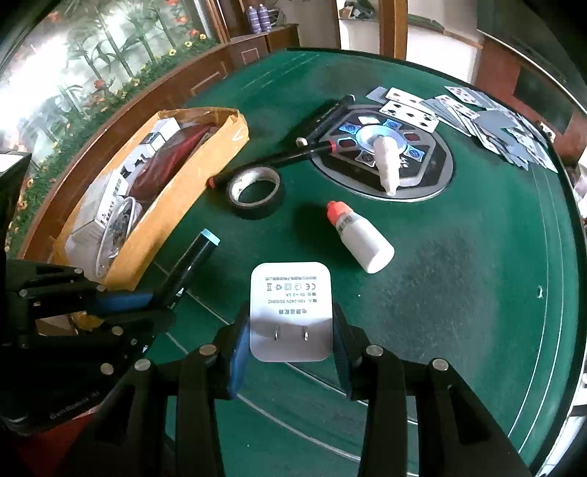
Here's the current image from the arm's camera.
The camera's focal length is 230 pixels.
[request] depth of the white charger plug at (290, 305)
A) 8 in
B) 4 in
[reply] B)
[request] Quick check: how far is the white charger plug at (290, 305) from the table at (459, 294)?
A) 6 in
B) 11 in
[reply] A)
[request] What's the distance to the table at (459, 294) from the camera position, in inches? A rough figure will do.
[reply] 6 in.
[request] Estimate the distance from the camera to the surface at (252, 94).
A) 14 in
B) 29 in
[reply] A)
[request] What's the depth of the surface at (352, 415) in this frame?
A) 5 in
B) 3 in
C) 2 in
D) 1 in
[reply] A)
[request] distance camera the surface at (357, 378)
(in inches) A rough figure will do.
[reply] 3 in.
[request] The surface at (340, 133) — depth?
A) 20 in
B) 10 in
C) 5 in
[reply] B)
